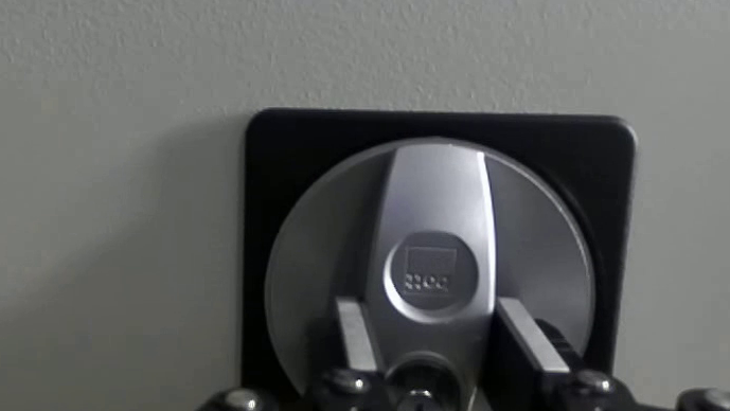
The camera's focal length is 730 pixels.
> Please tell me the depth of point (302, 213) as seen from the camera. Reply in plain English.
7 inches from the camera.
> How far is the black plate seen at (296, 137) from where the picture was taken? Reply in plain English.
The depth is 7 inches.
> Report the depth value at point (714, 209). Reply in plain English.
It's 8 inches away.
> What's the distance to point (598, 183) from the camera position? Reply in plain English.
Somewhere near 7 inches.
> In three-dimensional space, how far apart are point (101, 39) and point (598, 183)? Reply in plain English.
Around 5 inches.
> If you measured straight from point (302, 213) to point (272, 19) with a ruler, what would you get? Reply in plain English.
Looks like 2 inches.
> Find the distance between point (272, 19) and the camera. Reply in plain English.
Maybe 8 inches.
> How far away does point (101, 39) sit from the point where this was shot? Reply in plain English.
Approximately 8 inches.
